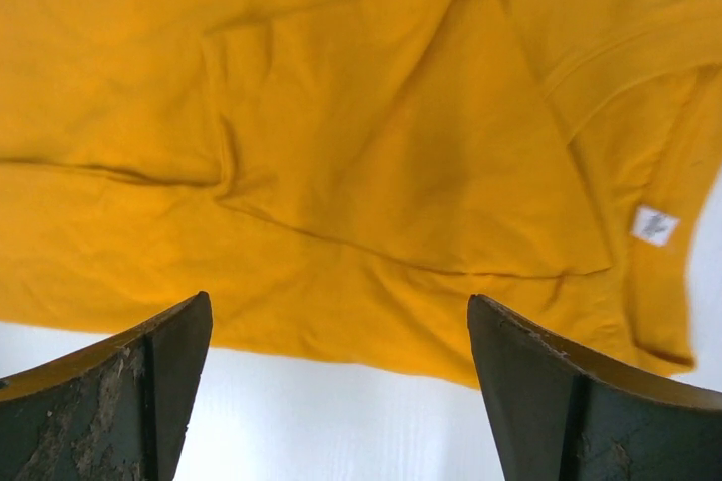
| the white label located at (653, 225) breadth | 0.7 in |
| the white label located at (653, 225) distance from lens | 8.1 in |
